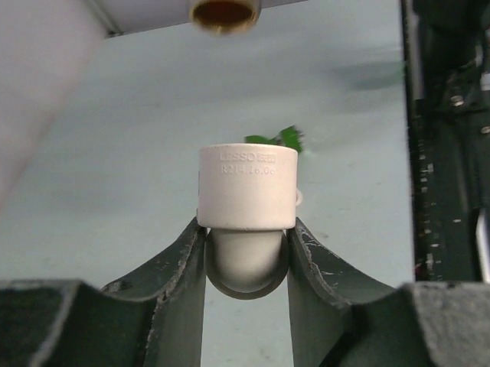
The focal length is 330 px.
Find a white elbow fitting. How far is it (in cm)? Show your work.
Pixel: (249, 194)
Opposite edges: (245, 298), (252, 143)
Size in pixels = √((252 − 245)² + (298 − 143)²) = 155 px
Actual size ≈ 5.6 cm
Distance from the camera = focal length × actual size / size in pixels = 330 × 5.6 / 155 = 11.9 cm
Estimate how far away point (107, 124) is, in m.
0.658
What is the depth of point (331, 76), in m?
0.536
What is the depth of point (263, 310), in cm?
37.6
